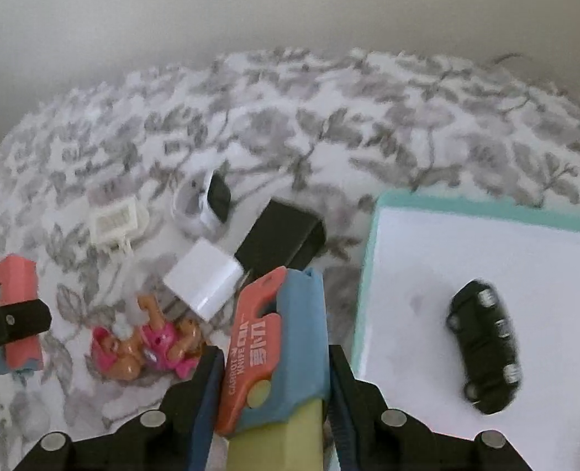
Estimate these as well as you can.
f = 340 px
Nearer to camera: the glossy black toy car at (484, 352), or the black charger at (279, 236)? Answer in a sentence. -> Of the glossy black toy car at (484, 352) and the black charger at (279, 236), the camera is closer to the glossy black toy car.
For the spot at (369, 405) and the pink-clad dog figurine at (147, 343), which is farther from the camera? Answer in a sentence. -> Between the spot at (369, 405) and the pink-clad dog figurine at (147, 343), the object deeper in the scene is the pink-clad dog figurine at (147, 343).
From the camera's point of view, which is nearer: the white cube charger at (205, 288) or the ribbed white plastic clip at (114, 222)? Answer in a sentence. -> Of the white cube charger at (205, 288) and the ribbed white plastic clip at (114, 222), the camera is closer to the white cube charger.
